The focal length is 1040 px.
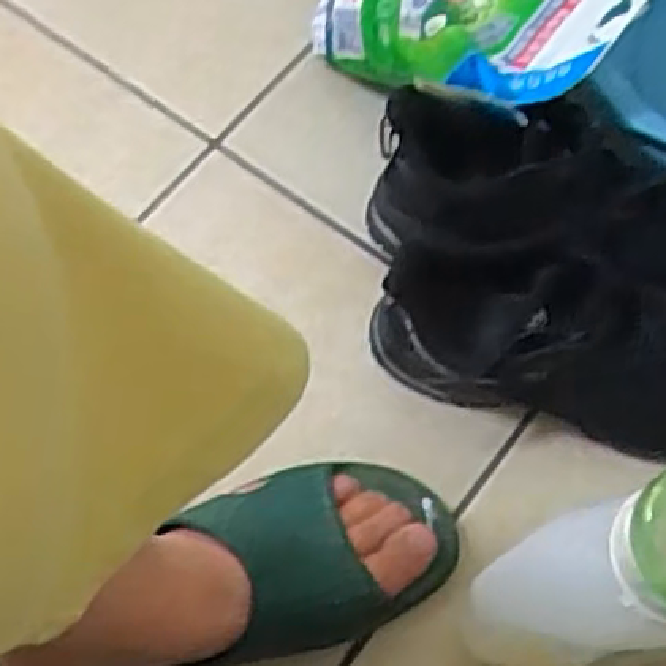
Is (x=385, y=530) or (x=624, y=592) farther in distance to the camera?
(x=385, y=530)

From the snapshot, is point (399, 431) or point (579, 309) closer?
point (579, 309)

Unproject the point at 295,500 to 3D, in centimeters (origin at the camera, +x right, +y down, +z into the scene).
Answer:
(-2.2, 10.0, 62.9)

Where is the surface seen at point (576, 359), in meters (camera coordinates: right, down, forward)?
(0.142, 0.016, 0.600)

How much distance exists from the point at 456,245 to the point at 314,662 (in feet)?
0.868

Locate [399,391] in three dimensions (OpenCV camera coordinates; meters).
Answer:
(0.044, 0.038, 0.685)

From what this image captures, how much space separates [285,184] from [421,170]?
0.135m

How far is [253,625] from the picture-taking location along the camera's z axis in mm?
597

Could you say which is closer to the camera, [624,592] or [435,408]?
[624,592]

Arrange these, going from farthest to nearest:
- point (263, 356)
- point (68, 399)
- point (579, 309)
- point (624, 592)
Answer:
point (579, 309) → point (624, 592) → point (263, 356) → point (68, 399)

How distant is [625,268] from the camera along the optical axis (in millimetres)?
628

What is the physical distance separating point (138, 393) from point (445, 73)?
38.5 cm

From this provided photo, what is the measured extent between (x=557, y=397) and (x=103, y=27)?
0.504m

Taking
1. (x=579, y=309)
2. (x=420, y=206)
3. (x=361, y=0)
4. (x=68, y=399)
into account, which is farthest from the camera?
(x=361, y=0)

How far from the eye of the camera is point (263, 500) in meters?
0.634

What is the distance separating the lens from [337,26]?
0.772m

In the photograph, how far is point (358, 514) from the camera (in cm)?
63.7

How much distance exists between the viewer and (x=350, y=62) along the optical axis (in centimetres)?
77.3

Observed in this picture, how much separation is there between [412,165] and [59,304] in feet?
1.339

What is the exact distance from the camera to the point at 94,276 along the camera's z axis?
0.997 feet

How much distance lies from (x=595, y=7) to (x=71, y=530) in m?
0.445

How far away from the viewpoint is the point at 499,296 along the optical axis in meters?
0.659

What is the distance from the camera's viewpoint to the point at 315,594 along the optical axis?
23.41 inches
